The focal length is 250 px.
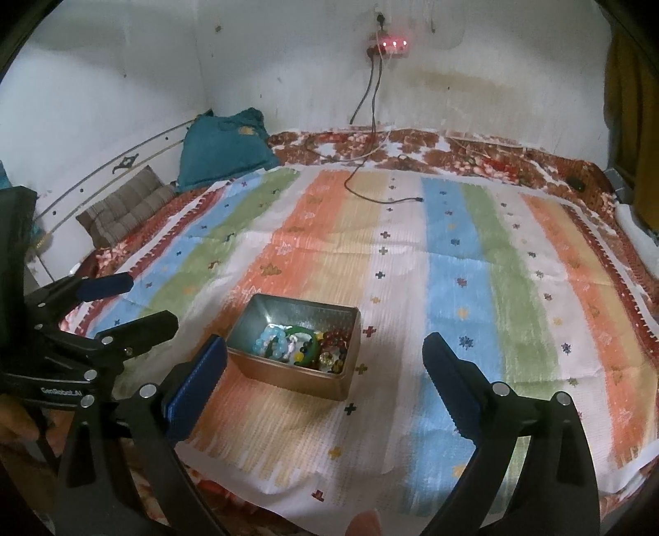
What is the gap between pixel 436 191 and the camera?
62.5 cm

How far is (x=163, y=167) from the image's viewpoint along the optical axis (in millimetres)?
893

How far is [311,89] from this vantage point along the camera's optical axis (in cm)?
92.4

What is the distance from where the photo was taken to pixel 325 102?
95.4cm

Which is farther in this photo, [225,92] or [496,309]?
[225,92]

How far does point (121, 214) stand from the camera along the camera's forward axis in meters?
0.640

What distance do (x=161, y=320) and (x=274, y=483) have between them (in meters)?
0.201

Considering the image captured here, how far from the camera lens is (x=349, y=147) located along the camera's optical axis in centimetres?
89.6

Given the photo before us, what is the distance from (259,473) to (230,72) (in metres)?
1.476

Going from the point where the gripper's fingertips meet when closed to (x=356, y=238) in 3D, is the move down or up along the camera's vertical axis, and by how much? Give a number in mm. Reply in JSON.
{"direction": "up", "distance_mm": 99}

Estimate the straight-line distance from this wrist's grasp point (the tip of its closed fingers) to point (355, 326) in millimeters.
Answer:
145

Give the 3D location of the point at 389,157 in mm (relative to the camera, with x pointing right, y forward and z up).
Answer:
(214, 820, 397)

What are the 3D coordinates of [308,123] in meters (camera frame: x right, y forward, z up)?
(-0.095, 1.047, 0.683)

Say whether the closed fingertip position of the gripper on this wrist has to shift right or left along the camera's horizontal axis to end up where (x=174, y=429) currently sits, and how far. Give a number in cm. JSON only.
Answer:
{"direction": "left", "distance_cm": 5.1}

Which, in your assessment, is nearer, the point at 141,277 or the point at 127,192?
the point at 141,277

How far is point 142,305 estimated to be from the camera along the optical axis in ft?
1.296

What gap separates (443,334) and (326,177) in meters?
0.580

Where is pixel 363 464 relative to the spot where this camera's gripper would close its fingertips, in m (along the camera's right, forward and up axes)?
(0.034, 0.068, -0.159)

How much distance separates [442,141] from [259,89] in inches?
34.60

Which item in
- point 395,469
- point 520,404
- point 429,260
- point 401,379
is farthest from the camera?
point 429,260

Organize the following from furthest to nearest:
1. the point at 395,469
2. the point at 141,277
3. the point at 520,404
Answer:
the point at 141,277, the point at 395,469, the point at 520,404

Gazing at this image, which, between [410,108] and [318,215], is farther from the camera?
[410,108]

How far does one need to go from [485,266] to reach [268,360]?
38.7cm

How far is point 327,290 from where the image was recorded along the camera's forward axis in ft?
1.320

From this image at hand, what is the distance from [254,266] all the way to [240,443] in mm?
308

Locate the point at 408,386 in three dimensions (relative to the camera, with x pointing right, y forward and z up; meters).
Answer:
(0.093, 0.264, -0.137)

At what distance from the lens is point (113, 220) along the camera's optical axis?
618mm
